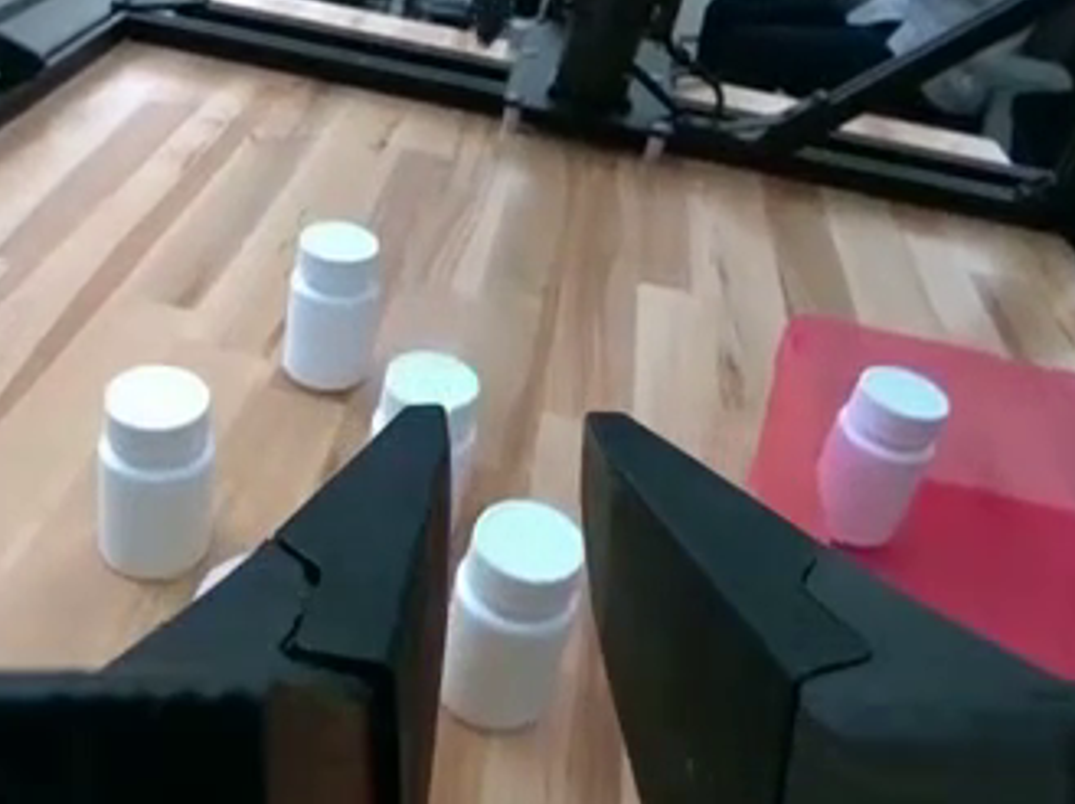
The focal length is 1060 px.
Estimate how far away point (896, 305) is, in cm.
64.8
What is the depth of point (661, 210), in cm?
70.9
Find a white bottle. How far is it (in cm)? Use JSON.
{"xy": [524, 567], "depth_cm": 32.0}
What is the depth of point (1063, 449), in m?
0.486
